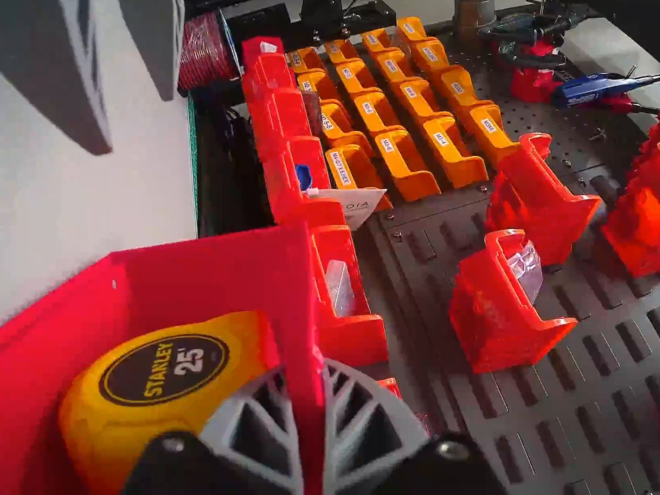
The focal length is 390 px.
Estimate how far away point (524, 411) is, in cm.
42.0
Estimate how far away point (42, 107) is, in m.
0.087
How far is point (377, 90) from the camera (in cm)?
62.6
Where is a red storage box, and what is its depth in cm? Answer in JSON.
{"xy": [530, 202], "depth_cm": 39.7}
